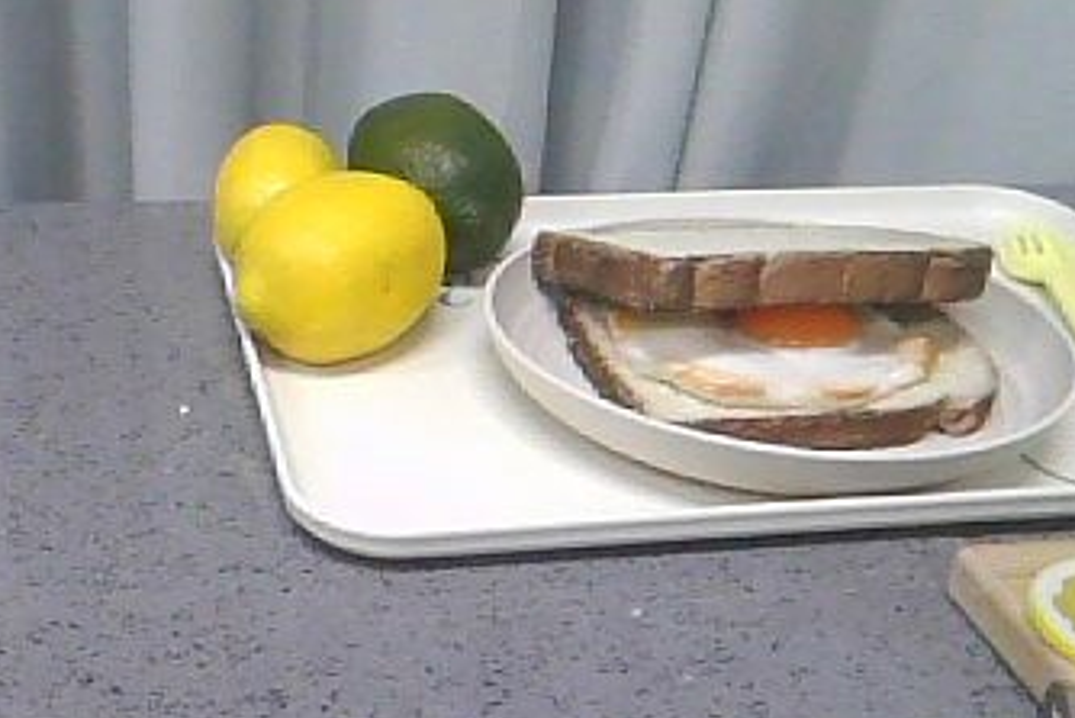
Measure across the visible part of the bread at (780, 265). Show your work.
True span ≈ 15.3 cm
Edge pixels: (532, 265), (989, 265)
Apparent span = 989 - 532 = 457 px
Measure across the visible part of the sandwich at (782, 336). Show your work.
True span ≈ 14.0 cm
Edge pixels: (564, 336), (970, 336)
Apparent span = 970 - 564 = 406 px
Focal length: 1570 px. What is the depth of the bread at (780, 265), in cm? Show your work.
Depth = focal length × true span / apparent span = 1570 × 15.3 / 457 = 52.6 cm
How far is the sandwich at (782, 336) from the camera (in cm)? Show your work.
Depth = focal length × true span / apparent span = 1570 × 14.0 / 406 = 54.1 cm
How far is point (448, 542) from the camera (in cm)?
45.4
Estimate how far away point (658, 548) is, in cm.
47.3
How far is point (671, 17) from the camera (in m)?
0.702
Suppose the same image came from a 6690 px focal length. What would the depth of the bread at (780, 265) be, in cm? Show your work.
Depth = focal length × true span / apparent span = 6690 × 15.3 / 457 = 224.0 cm
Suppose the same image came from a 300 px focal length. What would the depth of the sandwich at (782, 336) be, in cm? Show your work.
Depth = focal length × true span / apparent span = 300 × 14.0 / 406 = 10.3 cm
